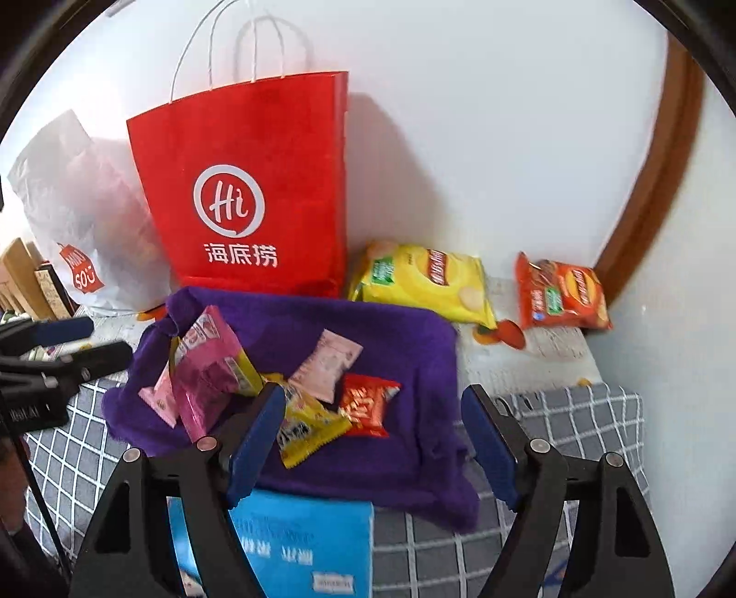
I need to know: is the purple cloth seen at (x=396, y=341) over 20 inches from the camera? Return a boolean.
=> False
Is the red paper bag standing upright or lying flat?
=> The red paper bag is standing upright.
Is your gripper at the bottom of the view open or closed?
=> It is open.
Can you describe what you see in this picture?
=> Several colorful snack packets lie on a purple cloth on a table, with a red paper bag, a white plastic bag and more snack packets behind them, and gripper fingers in the foreground.
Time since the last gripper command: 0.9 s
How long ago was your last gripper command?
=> My last gripper command was 0.9 s ago.
